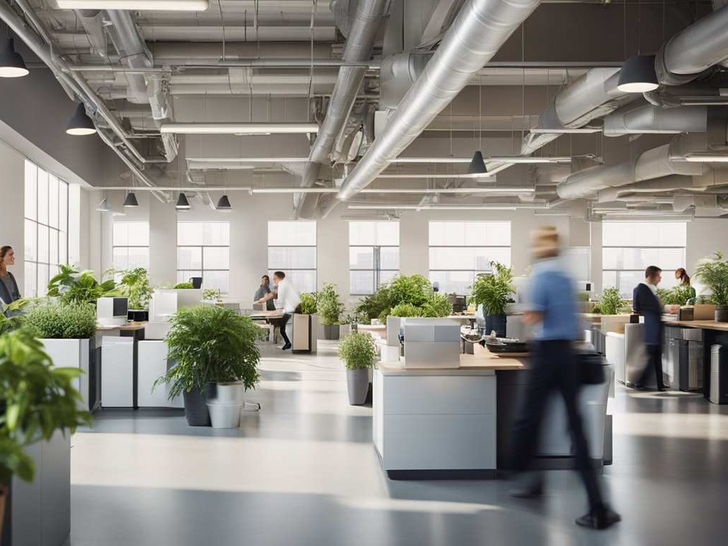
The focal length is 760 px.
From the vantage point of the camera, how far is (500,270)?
7544 mm

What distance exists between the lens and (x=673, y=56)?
6718 millimetres

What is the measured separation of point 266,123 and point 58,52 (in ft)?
7.73

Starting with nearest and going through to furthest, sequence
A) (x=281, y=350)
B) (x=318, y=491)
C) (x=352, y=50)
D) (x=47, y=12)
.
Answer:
(x=318, y=491) → (x=352, y=50) → (x=47, y=12) → (x=281, y=350)

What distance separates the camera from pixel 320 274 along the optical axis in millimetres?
21901

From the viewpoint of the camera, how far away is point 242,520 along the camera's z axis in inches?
178

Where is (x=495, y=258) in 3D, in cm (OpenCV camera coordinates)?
(394, -44, 2305)

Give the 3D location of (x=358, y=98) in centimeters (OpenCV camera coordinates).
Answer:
(-8, -249, 1079)

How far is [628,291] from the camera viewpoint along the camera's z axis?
904 inches

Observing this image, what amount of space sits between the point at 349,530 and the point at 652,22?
730 cm

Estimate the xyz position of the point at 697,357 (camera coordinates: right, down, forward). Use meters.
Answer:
(4.35, 1.10, 10.16)

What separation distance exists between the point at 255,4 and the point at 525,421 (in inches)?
223

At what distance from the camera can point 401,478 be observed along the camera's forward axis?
18.1ft

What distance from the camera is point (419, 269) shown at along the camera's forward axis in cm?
2238

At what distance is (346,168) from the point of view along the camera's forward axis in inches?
606

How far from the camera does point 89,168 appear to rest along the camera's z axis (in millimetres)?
15793

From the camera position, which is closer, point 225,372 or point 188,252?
point 225,372

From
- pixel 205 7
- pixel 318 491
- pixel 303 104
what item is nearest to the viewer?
pixel 205 7

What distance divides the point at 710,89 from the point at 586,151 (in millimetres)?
7050

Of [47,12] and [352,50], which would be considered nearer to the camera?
[352,50]

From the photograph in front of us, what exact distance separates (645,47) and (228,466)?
6.74 m

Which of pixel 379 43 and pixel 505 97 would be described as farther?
pixel 505 97

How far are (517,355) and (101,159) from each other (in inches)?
536
